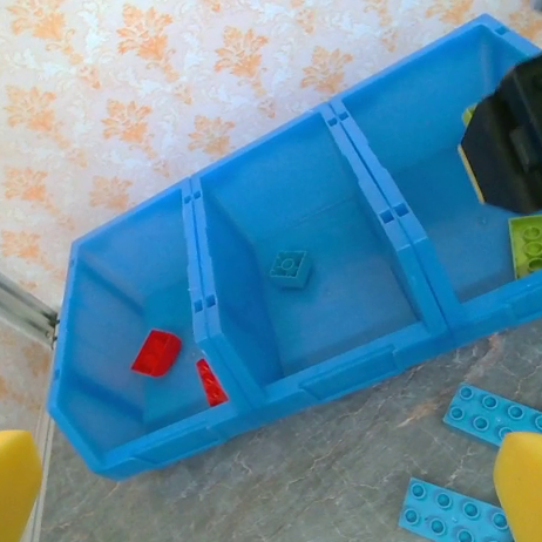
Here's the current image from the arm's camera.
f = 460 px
A gripper closing on the light blue brick at pixel (290, 268) needs an opening of about 38 mm.
The distance from the camera to the lime brick at pixel (534, 243) comes out to 361 mm.
In the depth comparison of the light blue brick at pixel (290, 268) and the tray, the closer one is the tray.
A string stretched from the light blue brick at pixel (290, 268) to the lime brick at pixel (534, 243) would measure 209 mm.
